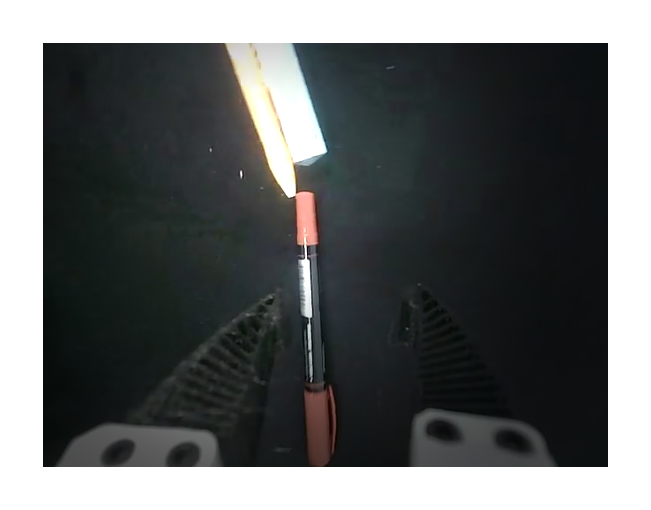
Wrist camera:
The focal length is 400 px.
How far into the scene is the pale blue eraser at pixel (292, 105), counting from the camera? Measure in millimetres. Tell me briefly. Somewhere near 193 mm.
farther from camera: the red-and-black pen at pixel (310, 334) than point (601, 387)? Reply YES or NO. NO
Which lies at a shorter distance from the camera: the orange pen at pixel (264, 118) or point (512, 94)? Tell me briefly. The closer one is the orange pen at pixel (264, 118).
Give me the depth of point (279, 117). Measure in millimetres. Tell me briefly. Depth: 193 mm.
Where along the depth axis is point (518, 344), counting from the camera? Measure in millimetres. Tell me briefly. Roughly 234 mm.
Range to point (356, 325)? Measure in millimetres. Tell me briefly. Point (356, 325) sits about 214 mm away.
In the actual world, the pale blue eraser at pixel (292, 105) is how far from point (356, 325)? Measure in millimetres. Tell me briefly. Close to 116 mm.
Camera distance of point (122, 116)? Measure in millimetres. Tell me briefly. The camera is 184 mm from point (122, 116).
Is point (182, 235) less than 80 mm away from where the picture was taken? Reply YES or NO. NO
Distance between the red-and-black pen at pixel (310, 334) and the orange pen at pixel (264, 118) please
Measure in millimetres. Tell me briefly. Around 107 mm.
